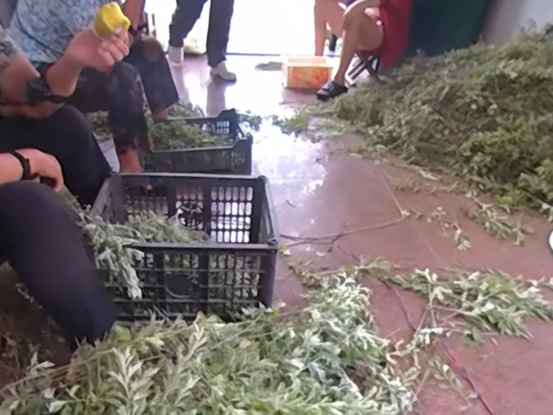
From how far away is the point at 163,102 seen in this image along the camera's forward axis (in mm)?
2009

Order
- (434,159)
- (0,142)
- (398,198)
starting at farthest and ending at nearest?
(434,159) → (398,198) → (0,142)

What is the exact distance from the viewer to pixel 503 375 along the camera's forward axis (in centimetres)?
112.0

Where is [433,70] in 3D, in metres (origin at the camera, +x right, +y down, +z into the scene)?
(0.934, -0.816, 2.547)

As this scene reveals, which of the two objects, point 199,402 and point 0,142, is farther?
point 0,142

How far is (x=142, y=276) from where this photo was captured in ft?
3.39

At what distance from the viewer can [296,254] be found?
141.7 centimetres

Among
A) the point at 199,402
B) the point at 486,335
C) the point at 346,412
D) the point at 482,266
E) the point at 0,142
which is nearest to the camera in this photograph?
the point at 199,402

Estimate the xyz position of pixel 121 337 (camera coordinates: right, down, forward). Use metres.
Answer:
(-0.302, 0.254, 0.785)

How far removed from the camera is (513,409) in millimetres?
1048

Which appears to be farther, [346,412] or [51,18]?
[51,18]

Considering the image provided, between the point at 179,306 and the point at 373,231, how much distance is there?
833mm

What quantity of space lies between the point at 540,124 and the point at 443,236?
0.92m

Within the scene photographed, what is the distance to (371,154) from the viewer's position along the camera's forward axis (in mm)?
2111

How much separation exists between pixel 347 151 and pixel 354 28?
1056 mm

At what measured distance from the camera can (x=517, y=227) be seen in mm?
1718

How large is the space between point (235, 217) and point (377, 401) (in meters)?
0.66

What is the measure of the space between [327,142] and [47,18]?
139.2 cm

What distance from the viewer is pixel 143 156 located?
5.089 feet

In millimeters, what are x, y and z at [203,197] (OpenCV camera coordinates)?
(-228, -30, 1274)

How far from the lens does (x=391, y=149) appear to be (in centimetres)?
218.7

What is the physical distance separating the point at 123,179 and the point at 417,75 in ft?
6.82

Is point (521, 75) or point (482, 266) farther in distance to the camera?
point (521, 75)
